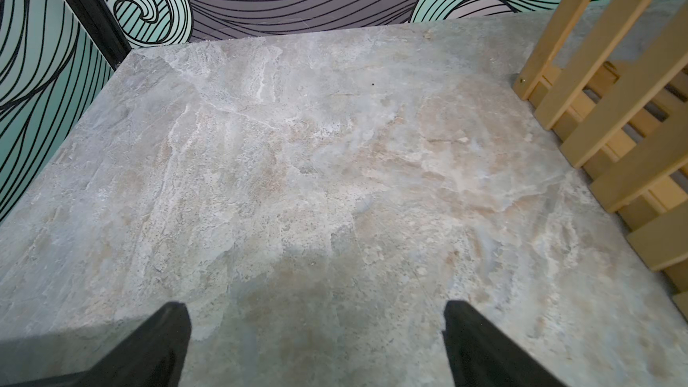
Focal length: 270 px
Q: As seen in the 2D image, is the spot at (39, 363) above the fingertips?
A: no
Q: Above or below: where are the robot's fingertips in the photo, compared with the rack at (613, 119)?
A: below
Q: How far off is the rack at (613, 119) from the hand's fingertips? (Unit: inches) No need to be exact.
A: approximately 9 inches
